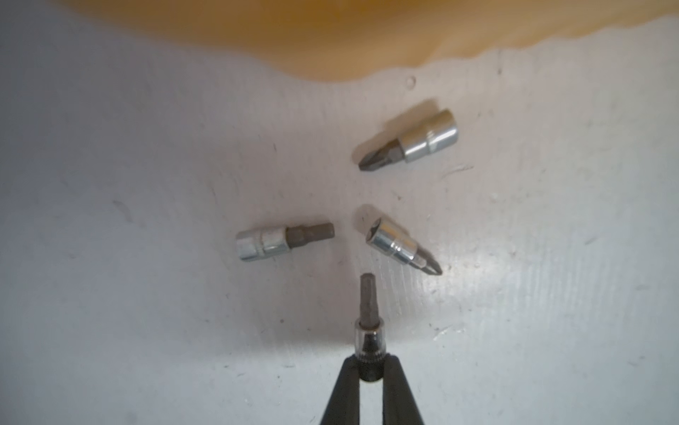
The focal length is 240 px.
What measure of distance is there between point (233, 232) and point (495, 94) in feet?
0.339

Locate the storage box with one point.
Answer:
[331,33]

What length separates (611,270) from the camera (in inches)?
3.91

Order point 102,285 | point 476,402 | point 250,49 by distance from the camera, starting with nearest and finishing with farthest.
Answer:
point 250,49
point 102,285
point 476,402

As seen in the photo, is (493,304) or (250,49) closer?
(250,49)

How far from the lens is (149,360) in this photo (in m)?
0.106

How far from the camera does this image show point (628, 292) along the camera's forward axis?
0.336 ft

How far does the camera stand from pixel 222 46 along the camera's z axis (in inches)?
2.87

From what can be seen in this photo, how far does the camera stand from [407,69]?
0.076 metres

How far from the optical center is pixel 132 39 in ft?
0.237

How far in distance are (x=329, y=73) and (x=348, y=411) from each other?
9.2cm

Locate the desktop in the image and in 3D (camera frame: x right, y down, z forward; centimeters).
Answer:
[127, 295], at (-9.1, 2.8, 9.6)

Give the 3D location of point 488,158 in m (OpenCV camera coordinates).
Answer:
(0.049, -0.021, 0.085)

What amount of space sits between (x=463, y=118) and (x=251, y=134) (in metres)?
0.072

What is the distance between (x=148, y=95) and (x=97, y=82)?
0.015m

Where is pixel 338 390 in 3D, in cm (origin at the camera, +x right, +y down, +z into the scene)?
(-0.4, 4.8, 7.2)

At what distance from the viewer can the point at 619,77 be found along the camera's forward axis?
0.078 m

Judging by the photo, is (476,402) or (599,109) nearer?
(599,109)

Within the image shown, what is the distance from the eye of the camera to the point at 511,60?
0.076 metres
